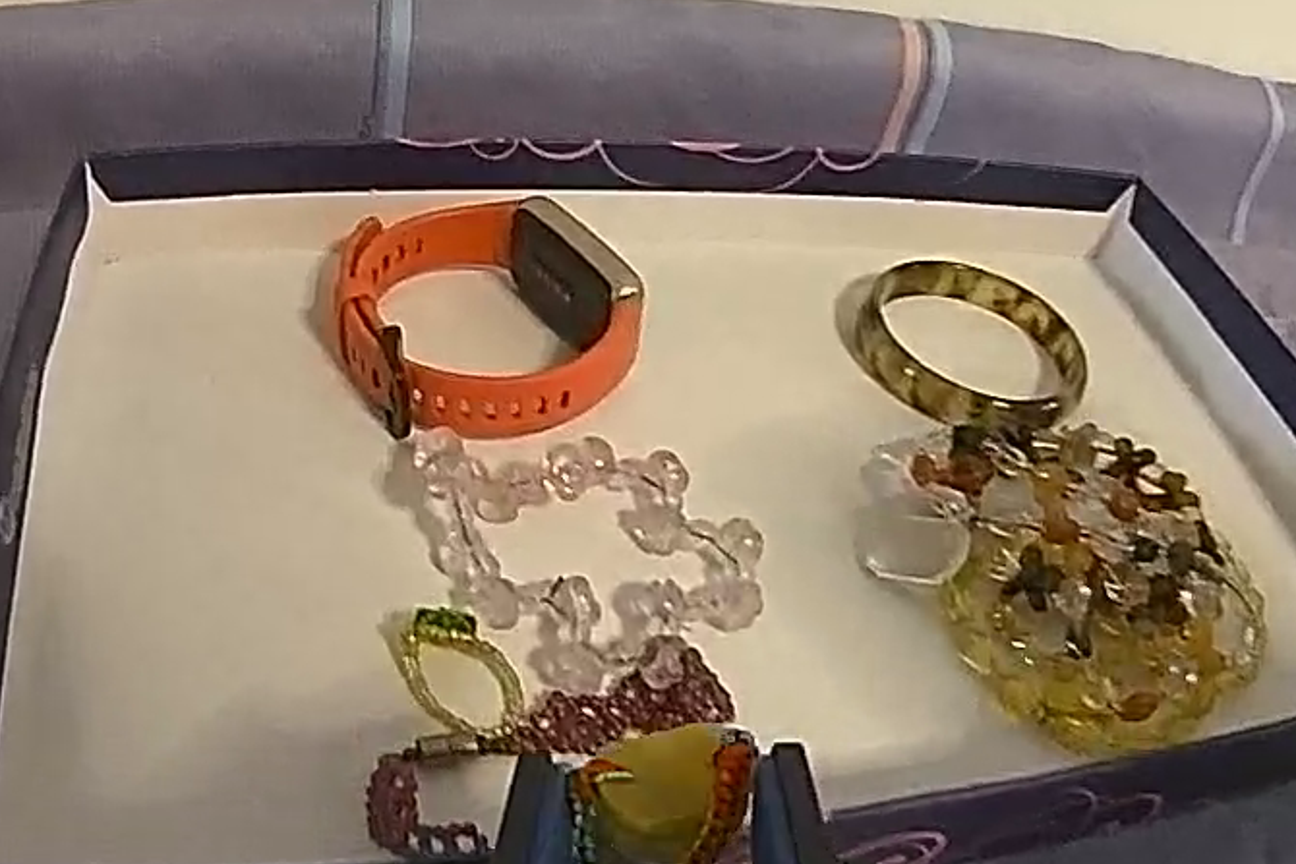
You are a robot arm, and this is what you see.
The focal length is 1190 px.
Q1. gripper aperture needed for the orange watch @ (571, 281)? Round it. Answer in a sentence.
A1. To grasp the orange watch @ (571, 281), the gripper must open about 7 cm.

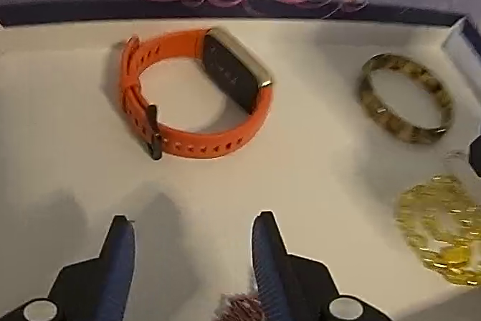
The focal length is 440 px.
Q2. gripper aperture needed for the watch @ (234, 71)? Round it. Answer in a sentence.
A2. To grasp the watch @ (234, 71), the gripper must open about 7 cm.

